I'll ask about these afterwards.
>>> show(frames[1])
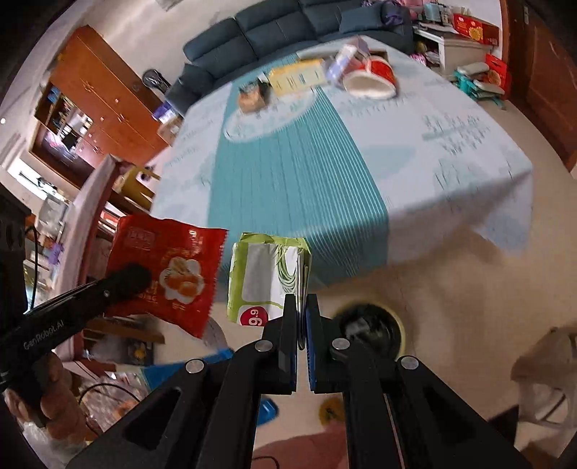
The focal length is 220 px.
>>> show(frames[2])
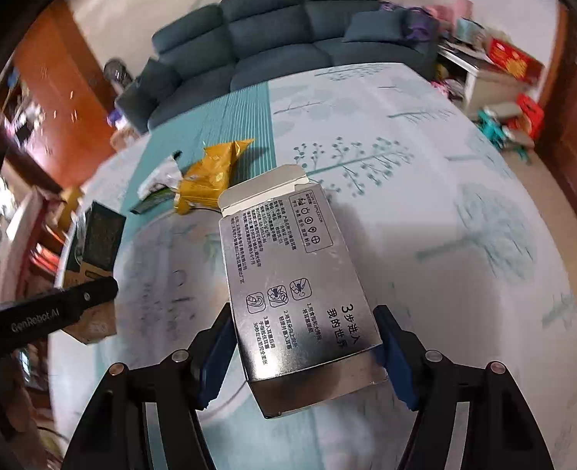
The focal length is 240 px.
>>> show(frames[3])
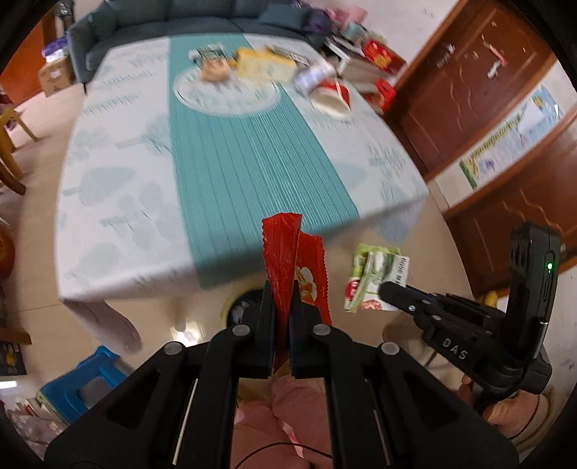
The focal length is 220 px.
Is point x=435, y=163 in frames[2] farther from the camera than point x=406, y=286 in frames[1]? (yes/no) no
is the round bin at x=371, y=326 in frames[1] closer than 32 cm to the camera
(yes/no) no
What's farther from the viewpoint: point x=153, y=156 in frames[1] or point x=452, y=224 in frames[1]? point x=153, y=156 in frames[1]
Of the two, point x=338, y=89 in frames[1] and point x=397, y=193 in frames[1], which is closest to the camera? point x=397, y=193 in frames[1]
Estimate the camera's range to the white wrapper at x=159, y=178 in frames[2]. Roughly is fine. 21 cm
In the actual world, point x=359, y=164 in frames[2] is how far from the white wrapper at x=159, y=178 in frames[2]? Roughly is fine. 19 cm
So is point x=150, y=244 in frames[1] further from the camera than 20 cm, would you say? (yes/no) no
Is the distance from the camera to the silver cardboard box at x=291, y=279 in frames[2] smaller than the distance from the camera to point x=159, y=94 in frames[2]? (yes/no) yes
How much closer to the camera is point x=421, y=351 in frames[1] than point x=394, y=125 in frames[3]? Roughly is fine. 128 cm
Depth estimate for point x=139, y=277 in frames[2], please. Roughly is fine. 17 cm
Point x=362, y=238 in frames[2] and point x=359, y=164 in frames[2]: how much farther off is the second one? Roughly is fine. 3 cm
